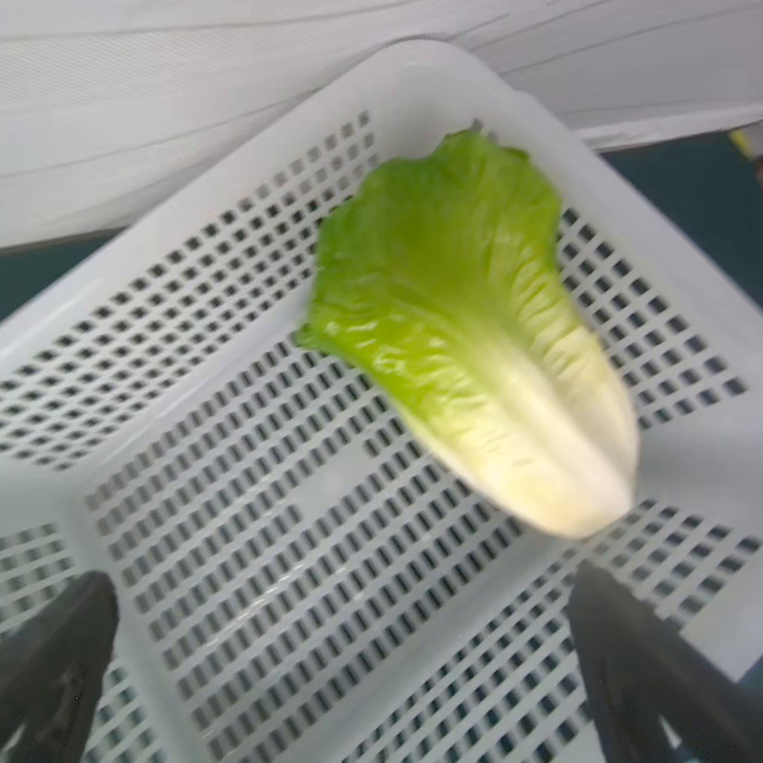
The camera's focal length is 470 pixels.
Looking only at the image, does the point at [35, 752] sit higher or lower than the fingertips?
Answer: lower
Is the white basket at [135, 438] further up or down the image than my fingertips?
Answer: up
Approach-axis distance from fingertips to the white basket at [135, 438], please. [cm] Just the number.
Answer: 17.2
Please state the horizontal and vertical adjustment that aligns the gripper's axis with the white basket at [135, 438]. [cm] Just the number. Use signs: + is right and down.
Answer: (-12.6, 10.0)
